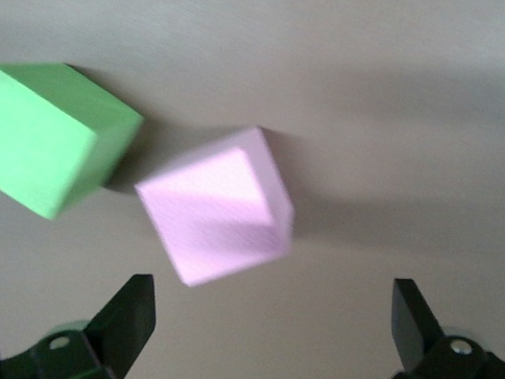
> Can you tell me how I should move the hand, sideways, vertically and forward or back, to get to the pink foam cube seen at [218, 216] in cm?
left 3.2 centimeters; up 2.1 centimeters; forward 4.7 centimeters
